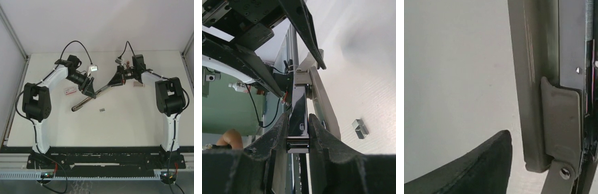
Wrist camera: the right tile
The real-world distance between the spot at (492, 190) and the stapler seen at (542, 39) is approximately 6.5 cm.
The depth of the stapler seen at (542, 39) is 12.8 cm.
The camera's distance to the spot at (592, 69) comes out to 12.0 cm.
